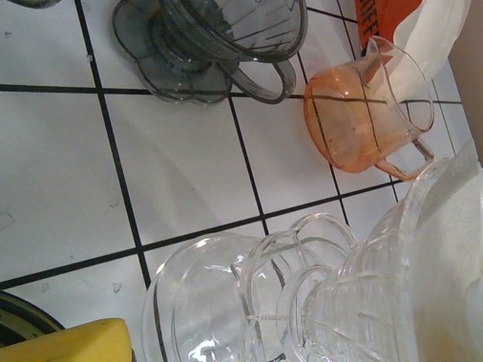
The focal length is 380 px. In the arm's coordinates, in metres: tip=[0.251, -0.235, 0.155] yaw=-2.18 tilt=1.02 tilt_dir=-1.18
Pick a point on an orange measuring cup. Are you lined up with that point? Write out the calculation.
Orange measuring cup: pixel (350, 123)
Going straight down, the gripper lands at: (92, 332)
Error right in the image ~ 0.220 m
Error up in the image ~ 0.205 m
Image right, in the arm's axes = (cos(yaw), sin(yaw)) = (cos(-2.18), sin(-2.18)) = (-0.572, -0.820)
Image up, in the arm's axes = (-sin(yaw), cos(yaw)) = (0.820, -0.572)
Move = error right * image right + error up * image up = 0.220 * (-0.572, -0.820) + 0.205 * (0.820, -0.572) = (0.042, -0.298) m
Target = tip + move = (0.251, -0.235) + (0.042, -0.298) = (0.293, -0.533) m
Length of the move = sqrt(0.042**2 + (-0.298)**2) = 0.301 m
Lined up (within 0.02 m)? 0.301 >= 0.02, so no
